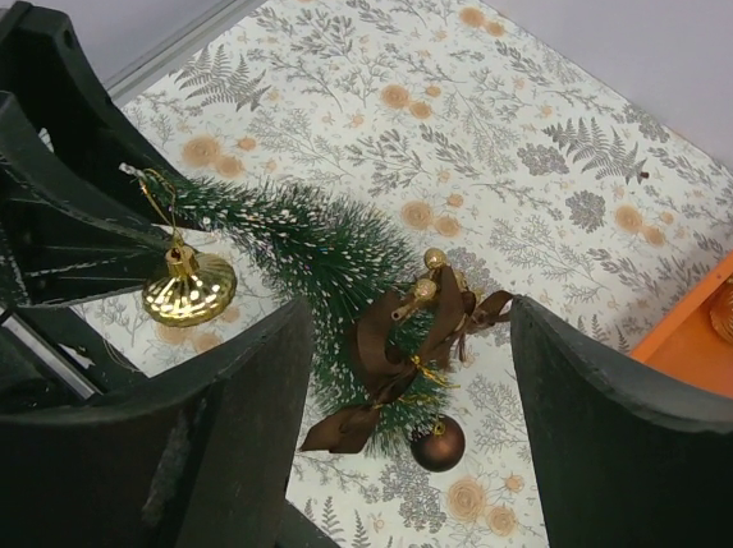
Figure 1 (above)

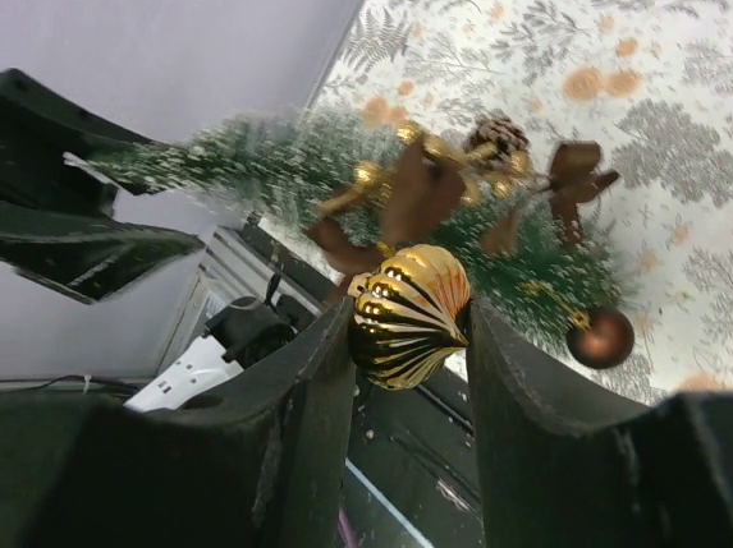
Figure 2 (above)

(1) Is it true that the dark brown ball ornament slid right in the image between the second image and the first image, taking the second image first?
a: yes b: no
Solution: b
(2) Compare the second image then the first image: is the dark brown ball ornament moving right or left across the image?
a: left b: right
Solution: a
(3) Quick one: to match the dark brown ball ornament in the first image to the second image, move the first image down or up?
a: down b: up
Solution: b
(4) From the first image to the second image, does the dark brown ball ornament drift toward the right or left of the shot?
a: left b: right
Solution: b
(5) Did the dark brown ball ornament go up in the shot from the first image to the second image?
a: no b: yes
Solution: b
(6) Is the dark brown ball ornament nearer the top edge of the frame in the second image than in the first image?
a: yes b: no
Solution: a
